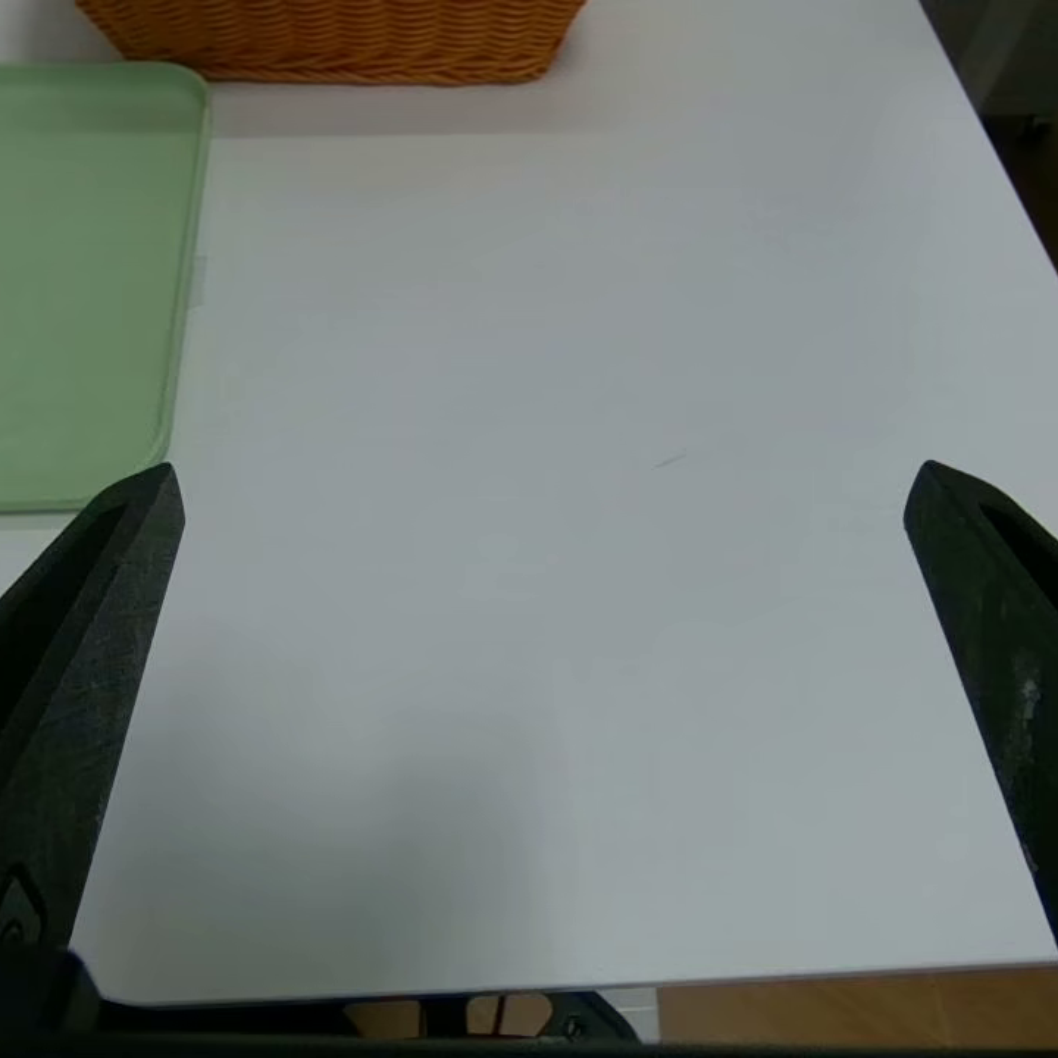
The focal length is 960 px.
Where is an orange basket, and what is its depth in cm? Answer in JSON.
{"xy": [473, 46], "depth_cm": 47.1}
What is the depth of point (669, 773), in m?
0.316
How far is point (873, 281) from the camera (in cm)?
43.4
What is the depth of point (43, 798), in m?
0.079
